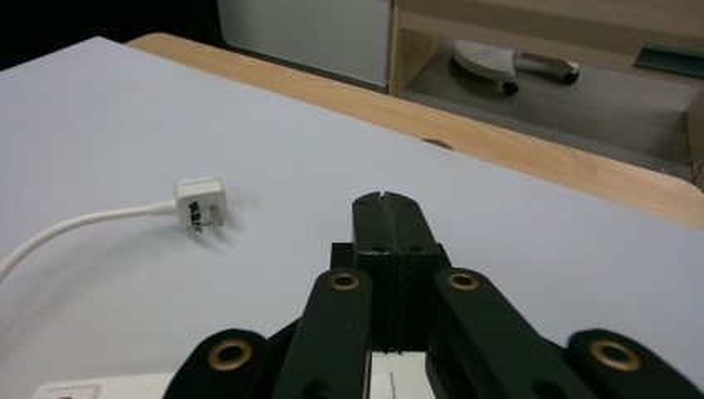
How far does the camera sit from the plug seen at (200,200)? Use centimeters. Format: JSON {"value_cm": 26.5}
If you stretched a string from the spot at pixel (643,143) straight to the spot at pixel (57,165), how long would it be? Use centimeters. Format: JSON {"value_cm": 178.4}
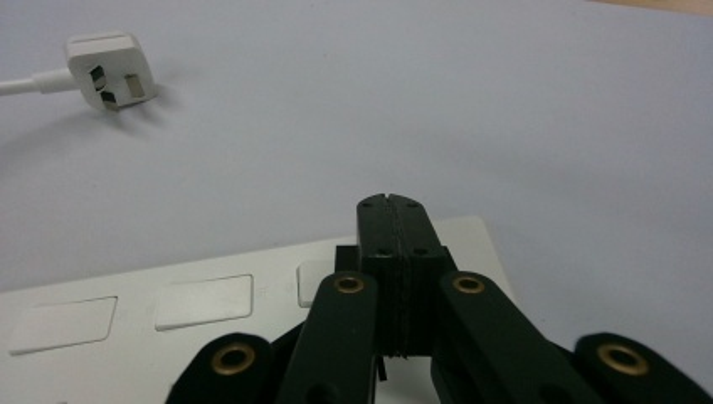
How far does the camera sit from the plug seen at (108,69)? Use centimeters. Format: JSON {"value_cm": 18.9}
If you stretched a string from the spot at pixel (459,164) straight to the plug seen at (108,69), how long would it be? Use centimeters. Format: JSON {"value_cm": 18.5}
